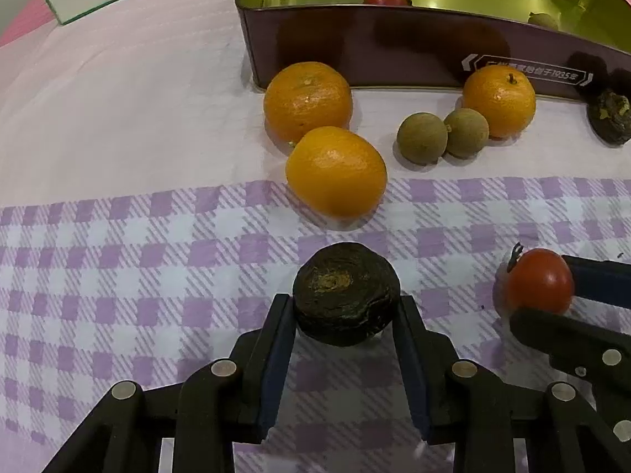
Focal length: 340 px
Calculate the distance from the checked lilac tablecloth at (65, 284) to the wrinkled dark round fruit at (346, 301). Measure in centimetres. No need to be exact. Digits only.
14
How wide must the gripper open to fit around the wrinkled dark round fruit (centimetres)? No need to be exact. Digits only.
4
